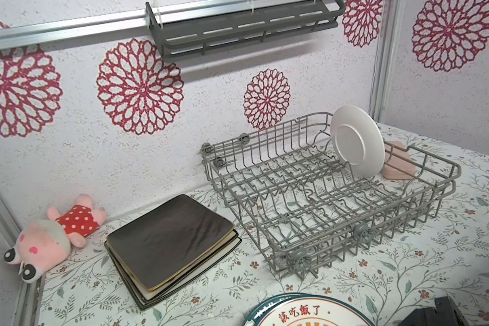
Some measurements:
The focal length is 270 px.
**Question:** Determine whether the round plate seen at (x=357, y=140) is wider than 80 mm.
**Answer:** yes

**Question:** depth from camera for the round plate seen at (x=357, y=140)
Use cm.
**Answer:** 63.4

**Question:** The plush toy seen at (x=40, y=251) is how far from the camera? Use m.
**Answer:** 0.562

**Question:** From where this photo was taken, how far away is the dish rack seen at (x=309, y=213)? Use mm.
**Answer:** 627

